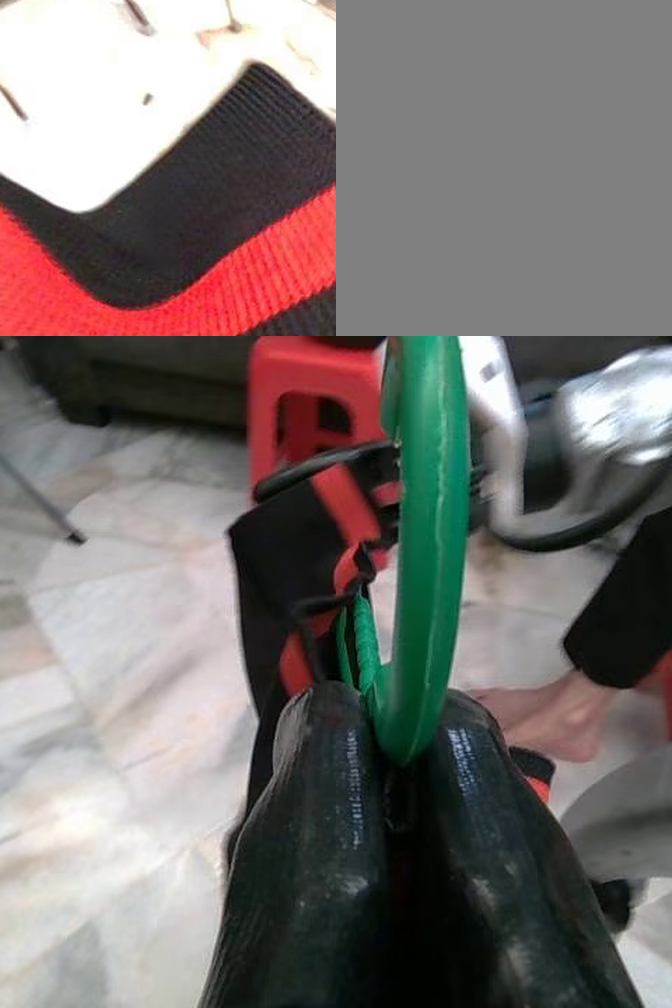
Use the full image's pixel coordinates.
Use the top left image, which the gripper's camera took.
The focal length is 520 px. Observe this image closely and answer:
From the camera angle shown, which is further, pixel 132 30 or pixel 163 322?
pixel 132 30

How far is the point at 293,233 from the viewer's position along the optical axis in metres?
0.060

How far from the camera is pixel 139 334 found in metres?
0.064

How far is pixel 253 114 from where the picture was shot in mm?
71

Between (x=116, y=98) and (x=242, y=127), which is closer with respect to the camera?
(x=242, y=127)

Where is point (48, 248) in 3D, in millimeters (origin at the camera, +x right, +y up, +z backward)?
(-17, -12, -77)

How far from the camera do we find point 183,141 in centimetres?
7.9

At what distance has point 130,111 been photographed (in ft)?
3.484

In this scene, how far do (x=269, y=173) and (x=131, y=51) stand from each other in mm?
1147

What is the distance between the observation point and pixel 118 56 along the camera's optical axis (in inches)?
45.73

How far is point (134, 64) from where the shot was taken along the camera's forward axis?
115.3 cm

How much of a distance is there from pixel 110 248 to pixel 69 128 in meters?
0.946

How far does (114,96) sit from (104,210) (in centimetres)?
100.9

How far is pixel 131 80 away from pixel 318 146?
1.074 metres

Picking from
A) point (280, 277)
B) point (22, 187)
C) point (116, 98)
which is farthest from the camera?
point (116, 98)

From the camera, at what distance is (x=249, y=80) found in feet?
0.241

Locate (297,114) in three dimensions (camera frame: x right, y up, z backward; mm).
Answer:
(17, 7, -67)
